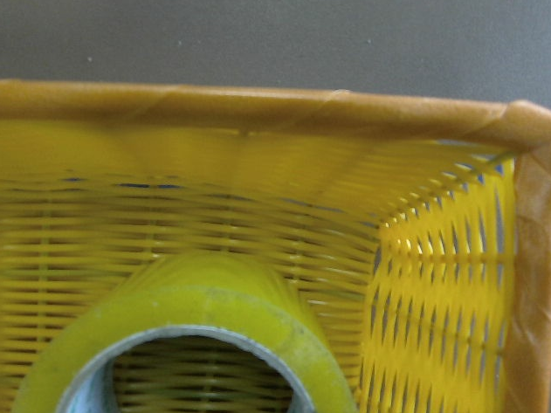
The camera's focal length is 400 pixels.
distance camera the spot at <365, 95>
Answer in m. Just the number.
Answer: 0.110
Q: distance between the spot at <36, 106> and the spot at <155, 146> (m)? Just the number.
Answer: 0.033
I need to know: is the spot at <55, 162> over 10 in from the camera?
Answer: no
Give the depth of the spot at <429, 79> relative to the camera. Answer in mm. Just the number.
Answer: 175
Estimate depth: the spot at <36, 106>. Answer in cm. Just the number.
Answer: 10.4
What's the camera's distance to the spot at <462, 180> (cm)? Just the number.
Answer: 13.2
